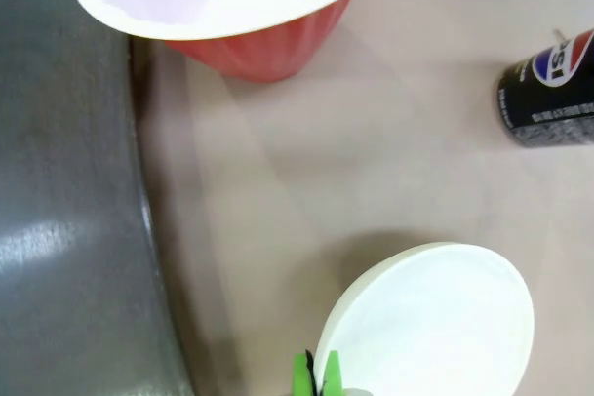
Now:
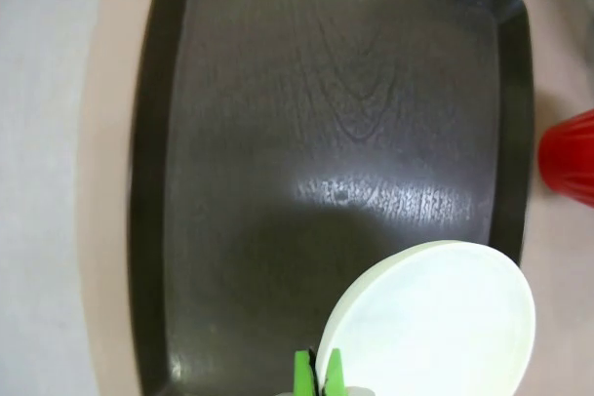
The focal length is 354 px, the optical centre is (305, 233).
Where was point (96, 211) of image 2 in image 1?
out of view
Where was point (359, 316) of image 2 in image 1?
moved
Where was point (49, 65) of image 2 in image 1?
out of view
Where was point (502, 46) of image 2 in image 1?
out of view
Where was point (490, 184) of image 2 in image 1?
[117, 118]
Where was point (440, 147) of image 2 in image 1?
[51, 104]
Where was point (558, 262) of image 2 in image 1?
[311, 198]
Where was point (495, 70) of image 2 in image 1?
out of view
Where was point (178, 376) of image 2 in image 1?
out of view
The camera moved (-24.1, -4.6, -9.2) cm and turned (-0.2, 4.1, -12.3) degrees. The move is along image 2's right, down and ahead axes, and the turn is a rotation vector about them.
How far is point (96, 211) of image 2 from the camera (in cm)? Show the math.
Match in image 1: out of view, so can't triangulate
Depth: about 23.8 cm
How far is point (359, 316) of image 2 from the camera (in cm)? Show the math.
Match in image 1: it moved, so can't triangulate
Depth: about 13.8 cm
